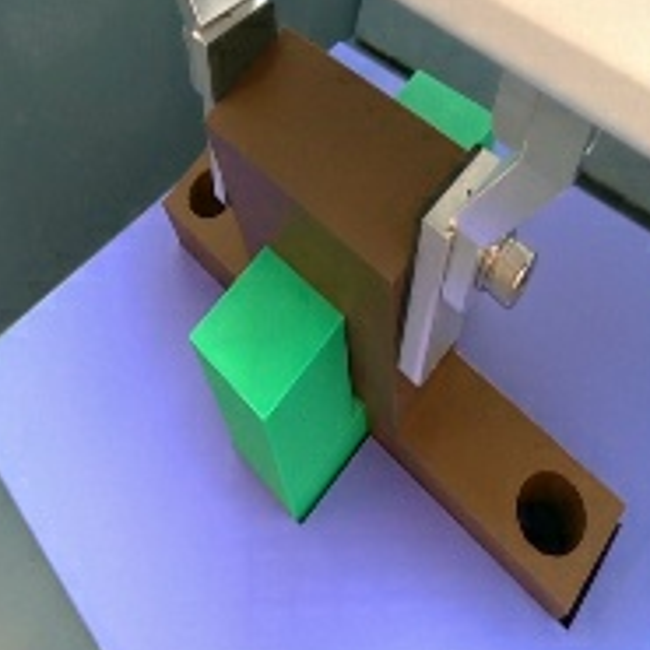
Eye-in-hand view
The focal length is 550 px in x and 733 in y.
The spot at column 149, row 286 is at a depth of 0.226 metres.
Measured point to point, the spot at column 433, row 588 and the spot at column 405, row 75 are 0.292 metres apart.
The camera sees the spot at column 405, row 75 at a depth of 0.387 metres.
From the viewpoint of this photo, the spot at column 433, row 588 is 0.165 metres away.
